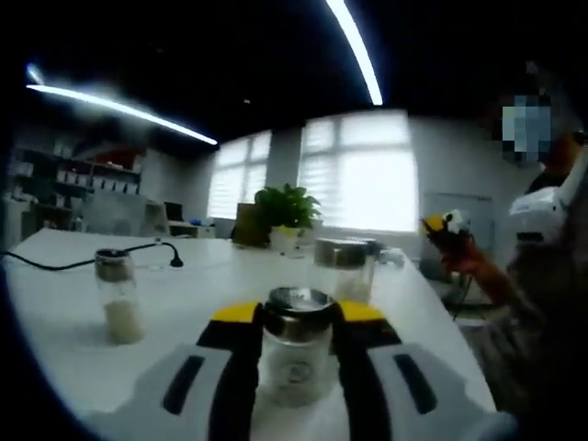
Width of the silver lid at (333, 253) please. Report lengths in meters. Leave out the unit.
0.03
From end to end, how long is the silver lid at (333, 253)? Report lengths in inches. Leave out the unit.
2
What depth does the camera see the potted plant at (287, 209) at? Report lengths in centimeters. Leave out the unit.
103
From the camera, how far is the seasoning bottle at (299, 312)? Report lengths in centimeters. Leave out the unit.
9
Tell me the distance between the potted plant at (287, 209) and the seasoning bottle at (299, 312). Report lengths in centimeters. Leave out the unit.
95
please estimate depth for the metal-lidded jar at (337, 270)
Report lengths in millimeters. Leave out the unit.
175
